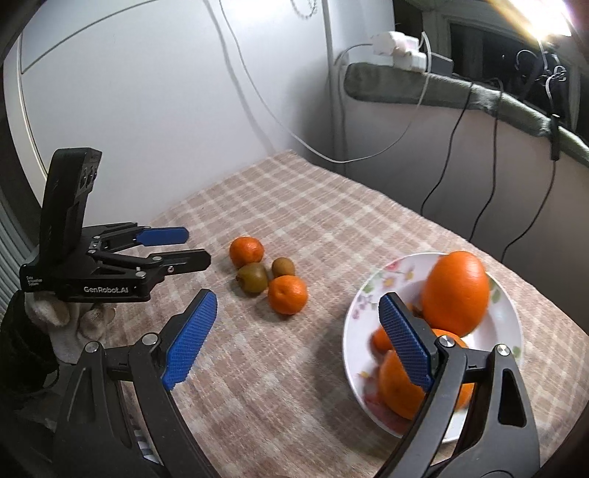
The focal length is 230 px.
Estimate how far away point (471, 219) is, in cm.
33.6
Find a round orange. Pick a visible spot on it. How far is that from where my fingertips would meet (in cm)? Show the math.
Where the fingertips would meet: pixel (298, 295), depth ~ 12.9 cm
Round orange: pixel (287, 291), depth ~ 19.6 cm
Ahead = object depth - fingertip depth = 19.6 - 12.9 = 6.7 cm
Right of the fingertips ~ -0.9 cm
Down from the fingertips ~ 1.6 cm
Total distance = sqrt(ahead**2 + right**2 + down**2) = sqrt(6.7**2 + (-0.9)**2 + 1.6**2) = 6.9 cm
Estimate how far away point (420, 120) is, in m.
0.338
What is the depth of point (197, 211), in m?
0.354
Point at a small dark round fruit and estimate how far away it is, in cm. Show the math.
Location: (252, 278)
Edge pixels: (247, 264), (257, 293)
Size in pixels = sqrt((257 - 247)**2 + (293 - 264)**2) = 31 px
True size ~ 3.2 cm
Distance = focal length * true size / size in pixels = 230 * 3.2 / 31 = 23.7 cm
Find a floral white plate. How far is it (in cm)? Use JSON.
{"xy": [404, 276], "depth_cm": 19.7}
